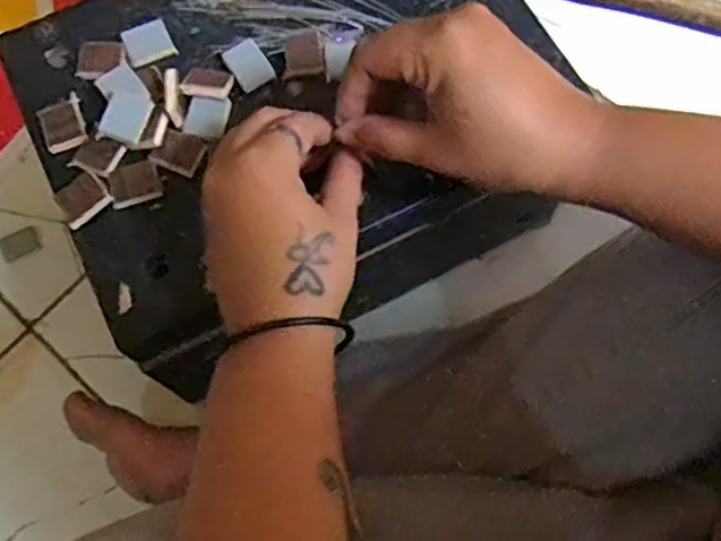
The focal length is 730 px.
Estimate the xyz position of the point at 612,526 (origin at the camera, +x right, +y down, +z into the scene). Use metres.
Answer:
(0.128, 0.130, 0.368)

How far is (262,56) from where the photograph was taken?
0.395 m

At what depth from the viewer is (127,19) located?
41.1 cm

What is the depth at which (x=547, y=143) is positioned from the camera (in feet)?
0.958

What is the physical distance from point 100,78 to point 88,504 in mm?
260

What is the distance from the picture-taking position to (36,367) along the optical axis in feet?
1.587

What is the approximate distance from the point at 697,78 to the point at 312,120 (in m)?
0.407

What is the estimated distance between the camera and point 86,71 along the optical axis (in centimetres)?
39.4

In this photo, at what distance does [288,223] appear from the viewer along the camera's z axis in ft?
0.972

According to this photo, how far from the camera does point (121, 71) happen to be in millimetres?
390

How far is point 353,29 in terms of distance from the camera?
404 millimetres

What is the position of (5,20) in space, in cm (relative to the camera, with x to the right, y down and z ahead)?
(-27.9, -19.6, 57.1)

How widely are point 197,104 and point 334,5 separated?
99 millimetres

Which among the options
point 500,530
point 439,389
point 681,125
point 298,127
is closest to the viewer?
point 681,125

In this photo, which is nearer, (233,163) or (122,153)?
(233,163)

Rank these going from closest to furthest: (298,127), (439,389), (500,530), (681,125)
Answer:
(681,125), (298,127), (500,530), (439,389)

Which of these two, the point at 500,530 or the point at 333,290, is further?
the point at 500,530

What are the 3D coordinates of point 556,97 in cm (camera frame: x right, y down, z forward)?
(7.9, -7.0, 29.5)

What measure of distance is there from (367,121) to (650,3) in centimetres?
18.4

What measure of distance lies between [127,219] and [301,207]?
0.116m

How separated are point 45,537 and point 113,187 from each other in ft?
0.765

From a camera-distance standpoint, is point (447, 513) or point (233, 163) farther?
point (447, 513)

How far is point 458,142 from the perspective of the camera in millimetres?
301
